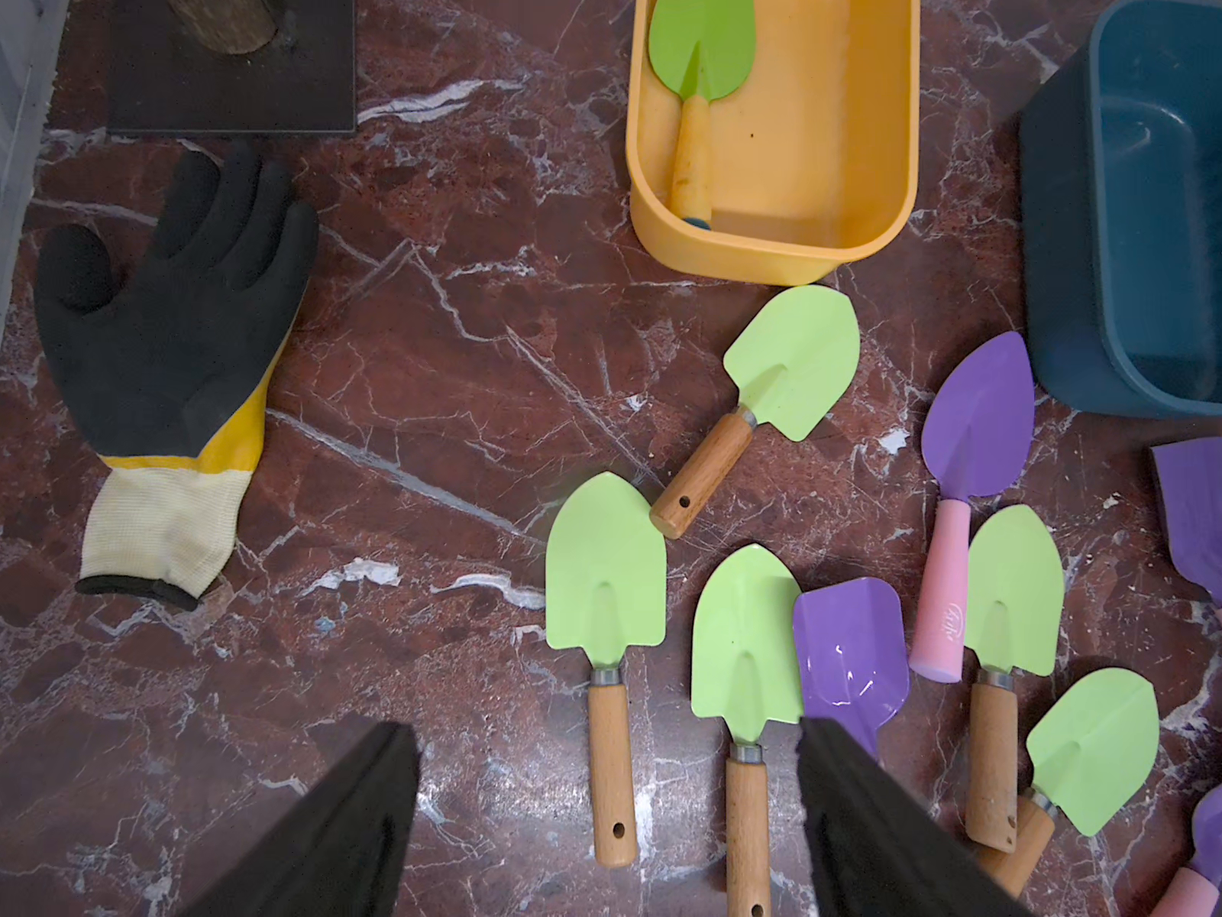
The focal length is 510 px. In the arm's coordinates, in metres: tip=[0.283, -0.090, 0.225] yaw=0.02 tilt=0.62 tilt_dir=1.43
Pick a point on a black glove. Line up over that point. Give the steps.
Black glove: at (166, 340)
Spot straight below the gripper: (563, 603)
Gap right in the image ≈ -0.209 m
Gap up in the image ≈ 0.131 m
Image right, in the arm's axes = (cos(yaw), sin(yaw)) = (cos(0.02), sin(0.02)) = (1.000, 0.020)
Image up, in the arm's axes = (-sin(yaw), cos(yaw)) = (-0.020, 1.000)
Move = gap right * image right + gap up * image up = -0.209 * (1.000, 0.020) + 0.131 * (-0.020, 1.000) = (-0.212, 0.127) m
New position = tip + move = (0.283, -0.090) + (-0.212, 0.127) = (0.071, 0.037) m
Distance to move = sqrt((-0.212)^2 + 0.127^2) = 0.247 m
Lined up before moving (within 0.02 m)? 0.247 >= 0.02, so no
